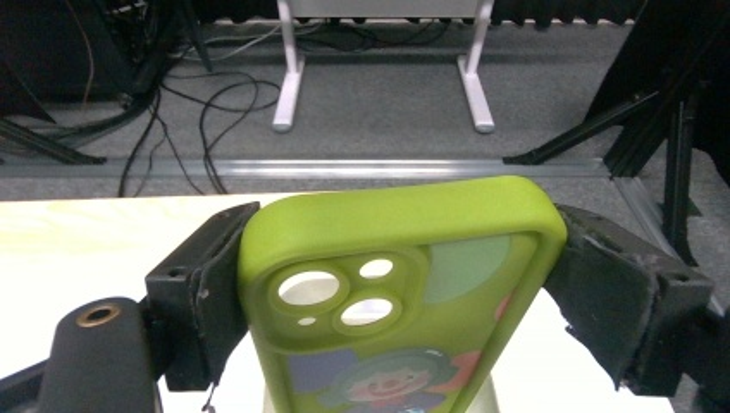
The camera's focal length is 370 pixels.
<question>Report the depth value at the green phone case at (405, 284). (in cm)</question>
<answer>I'd say 8.3 cm.</answer>
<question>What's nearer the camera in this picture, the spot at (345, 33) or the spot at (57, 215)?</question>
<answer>Looks like the spot at (57, 215).</answer>
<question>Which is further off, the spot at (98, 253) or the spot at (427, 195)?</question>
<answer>I'd go with the spot at (98, 253).</answer>
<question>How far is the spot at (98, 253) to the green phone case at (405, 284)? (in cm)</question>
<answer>About 32.7 cm, straight-line.</answer>
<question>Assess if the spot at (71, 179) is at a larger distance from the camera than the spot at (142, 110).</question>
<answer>no</answer>
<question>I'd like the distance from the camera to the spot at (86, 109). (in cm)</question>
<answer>Depth: 137.8 cm.</answer>
